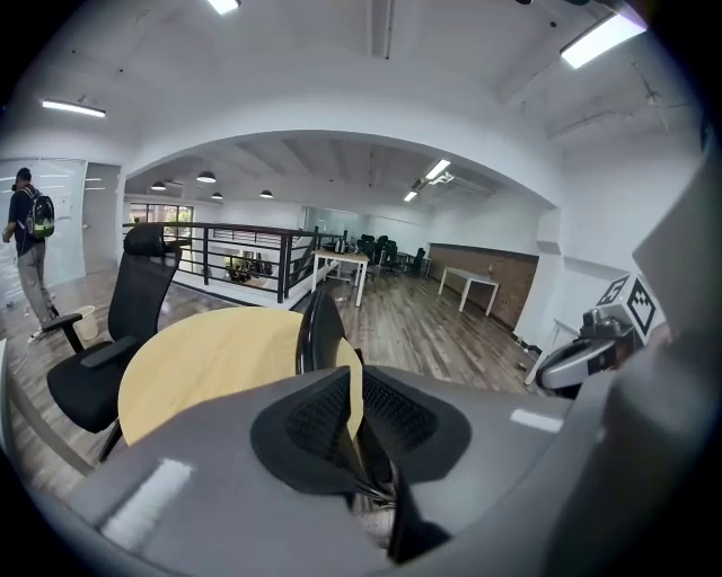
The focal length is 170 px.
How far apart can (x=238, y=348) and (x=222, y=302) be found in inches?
86.18

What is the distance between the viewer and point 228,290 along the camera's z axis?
2074mm

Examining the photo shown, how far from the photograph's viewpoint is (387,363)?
1447mm

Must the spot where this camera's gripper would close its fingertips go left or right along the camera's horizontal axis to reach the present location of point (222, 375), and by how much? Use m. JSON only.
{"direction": "left", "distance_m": 0.323}

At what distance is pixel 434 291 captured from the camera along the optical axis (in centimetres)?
443.9

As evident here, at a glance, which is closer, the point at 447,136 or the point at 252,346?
the point at 252,346

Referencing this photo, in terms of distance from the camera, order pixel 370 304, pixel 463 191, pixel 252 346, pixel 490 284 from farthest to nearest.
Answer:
pixel 463 191 → pixel 490 284 → pixel 370 304 → pixel 252 346

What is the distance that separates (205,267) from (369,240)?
3565 mm

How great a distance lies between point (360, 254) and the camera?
2.935 meters

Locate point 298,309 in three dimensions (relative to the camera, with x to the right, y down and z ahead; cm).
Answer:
(-78.9, 32.7, 217.3)

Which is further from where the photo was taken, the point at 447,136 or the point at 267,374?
the point at 447,136

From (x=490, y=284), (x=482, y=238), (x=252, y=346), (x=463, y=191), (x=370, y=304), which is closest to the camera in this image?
(x=252, y=346)

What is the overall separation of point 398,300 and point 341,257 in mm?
1538

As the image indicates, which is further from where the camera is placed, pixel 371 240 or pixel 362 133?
pixel 371 240

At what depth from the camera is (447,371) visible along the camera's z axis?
1416mm

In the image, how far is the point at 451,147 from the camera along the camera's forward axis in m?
1.377

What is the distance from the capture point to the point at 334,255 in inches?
94.40

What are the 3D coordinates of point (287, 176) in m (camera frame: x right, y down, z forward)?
(-2.651, -4.085, 5.478)

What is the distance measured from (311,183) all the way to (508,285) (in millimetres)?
6582

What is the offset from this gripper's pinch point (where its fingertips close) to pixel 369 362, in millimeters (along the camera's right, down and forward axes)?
(96, 640, 1323)

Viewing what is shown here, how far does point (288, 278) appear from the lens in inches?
81.61

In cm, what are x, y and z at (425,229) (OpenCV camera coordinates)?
(245.0, -200.6, 571.8)

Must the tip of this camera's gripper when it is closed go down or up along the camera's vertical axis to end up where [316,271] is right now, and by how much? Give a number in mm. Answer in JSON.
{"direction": "up", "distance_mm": 255}

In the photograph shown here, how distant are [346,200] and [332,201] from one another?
1.734 feet

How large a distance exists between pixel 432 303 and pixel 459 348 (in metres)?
1.649

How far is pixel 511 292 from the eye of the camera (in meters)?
2.544

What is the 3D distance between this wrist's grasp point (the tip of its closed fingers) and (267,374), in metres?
0.353
